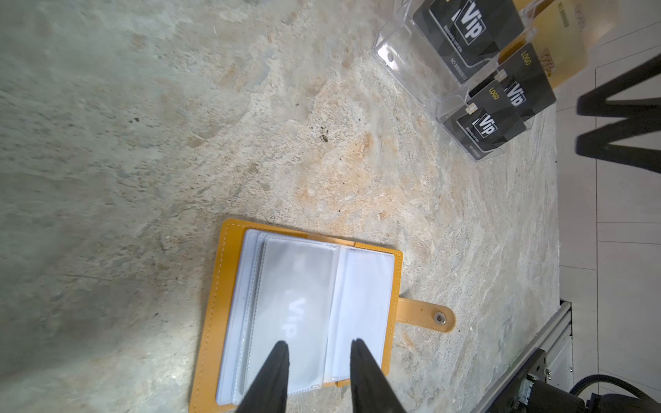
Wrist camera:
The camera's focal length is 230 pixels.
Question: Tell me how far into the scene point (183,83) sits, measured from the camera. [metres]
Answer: 0.122 metres

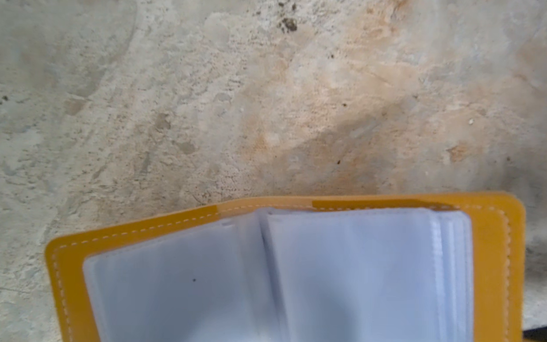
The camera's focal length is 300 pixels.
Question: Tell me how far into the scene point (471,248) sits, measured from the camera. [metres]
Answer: 0.084 metres

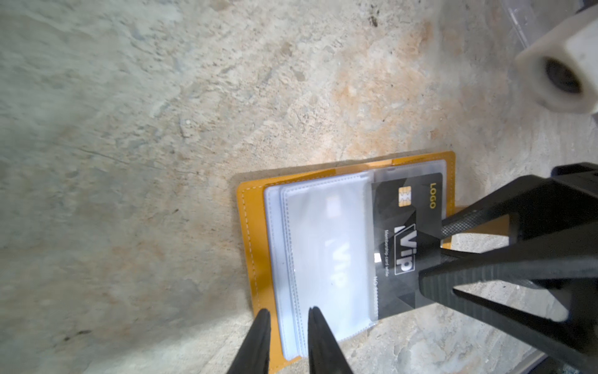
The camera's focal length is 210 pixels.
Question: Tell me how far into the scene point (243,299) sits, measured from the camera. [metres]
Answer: 0.109 metres

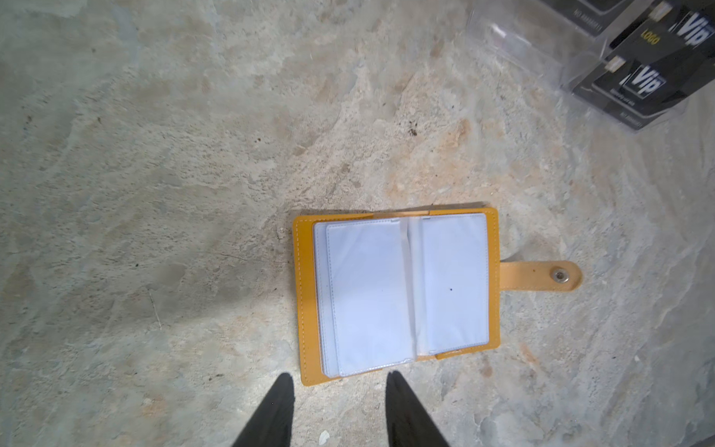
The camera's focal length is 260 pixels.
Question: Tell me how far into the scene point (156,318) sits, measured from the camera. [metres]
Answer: 0.145 metres

